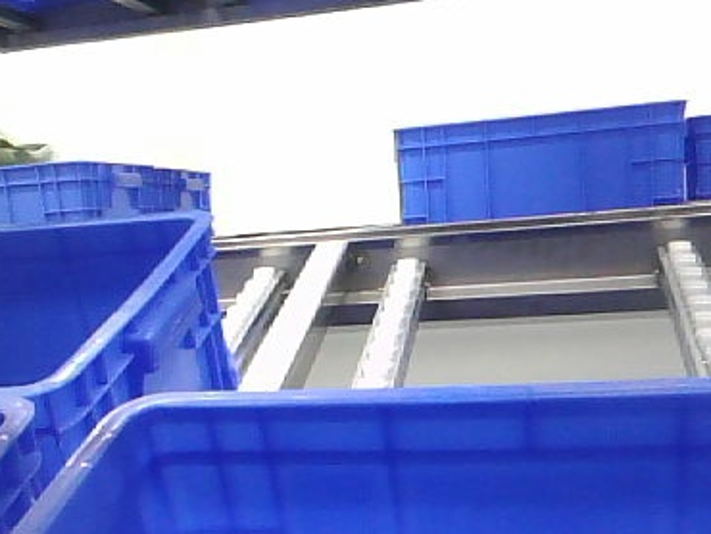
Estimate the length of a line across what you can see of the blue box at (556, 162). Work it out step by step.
Physical size ~ 41.4 cm
Edges: (401, 175), (682, 152)
Size in the image = sqrt((682 - 401)**2 + (175 - 152)**2) = 282 px
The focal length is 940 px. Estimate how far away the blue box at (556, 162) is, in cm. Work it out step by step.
Distance from the camera = focal length * physical size / size in the image = 940 * 41.4 / 282 = 138.0 cm
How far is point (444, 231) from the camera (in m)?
1.125
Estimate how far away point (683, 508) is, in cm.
46.4
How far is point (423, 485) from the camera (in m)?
0.484
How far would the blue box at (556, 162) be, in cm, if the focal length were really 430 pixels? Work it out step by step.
Distance from the camera = focal length * physical size / size in the image = 430 * 41.4 / 282 = 63.1 cm
